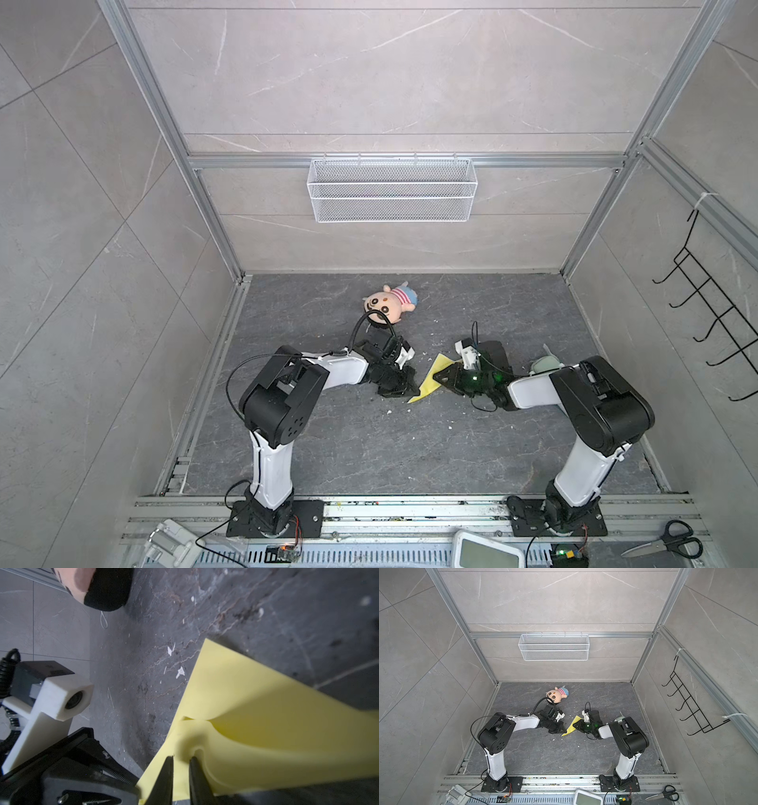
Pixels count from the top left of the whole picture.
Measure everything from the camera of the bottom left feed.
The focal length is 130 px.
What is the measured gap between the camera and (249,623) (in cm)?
6.8

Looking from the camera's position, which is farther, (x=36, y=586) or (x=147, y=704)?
(x=36, y=586)

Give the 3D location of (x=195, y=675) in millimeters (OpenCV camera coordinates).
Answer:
(10, -7, 96)

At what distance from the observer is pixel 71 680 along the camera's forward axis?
0.116 meters

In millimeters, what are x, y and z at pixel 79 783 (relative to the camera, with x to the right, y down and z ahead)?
(-86, 77, 113)

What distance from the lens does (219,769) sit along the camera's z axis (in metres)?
0.078

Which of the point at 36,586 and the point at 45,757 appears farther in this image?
the point at 36,586

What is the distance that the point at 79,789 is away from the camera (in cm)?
11.4

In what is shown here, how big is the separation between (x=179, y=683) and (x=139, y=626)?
4.14 inches

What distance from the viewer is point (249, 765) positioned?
0.066 m

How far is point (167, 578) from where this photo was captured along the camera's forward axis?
0.408 ft

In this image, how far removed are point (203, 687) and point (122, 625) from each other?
0.196 metres

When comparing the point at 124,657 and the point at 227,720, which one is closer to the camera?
the point at 227,720

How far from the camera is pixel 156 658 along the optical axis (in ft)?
0.460

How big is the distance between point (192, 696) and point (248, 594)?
0.211ft

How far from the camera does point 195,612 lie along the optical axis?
0.317 feet

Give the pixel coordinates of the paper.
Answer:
(256, 711)

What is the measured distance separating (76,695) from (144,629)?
0.096 metres
